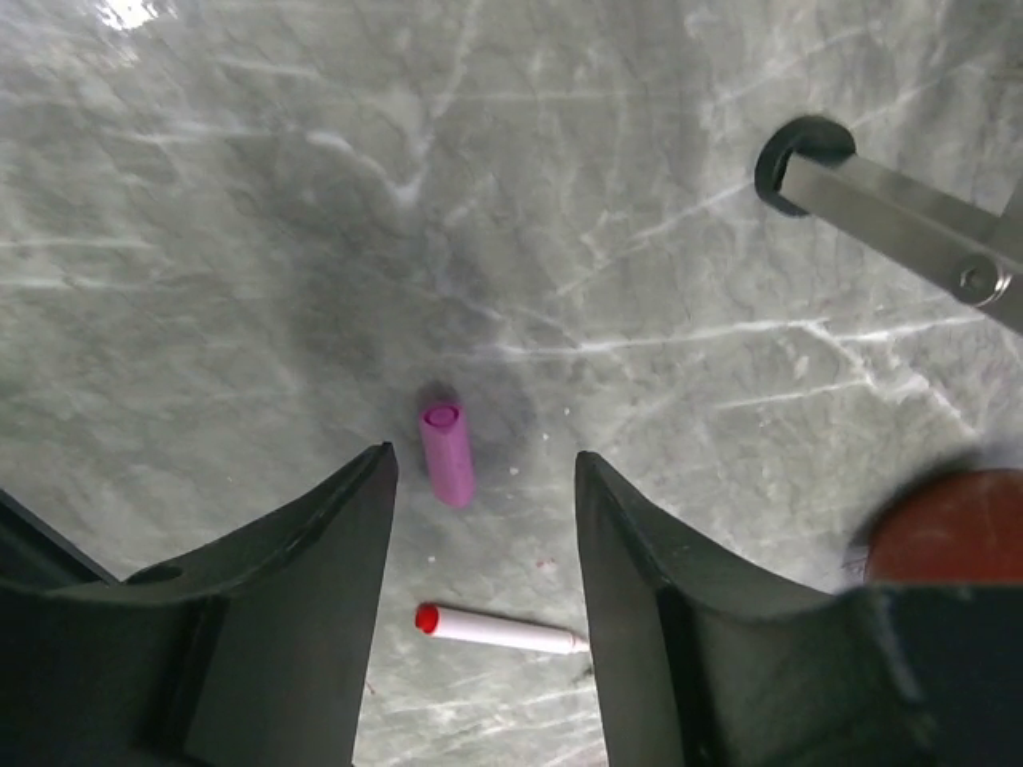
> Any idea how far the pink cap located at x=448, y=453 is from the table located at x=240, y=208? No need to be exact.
Best guess: 8cm.
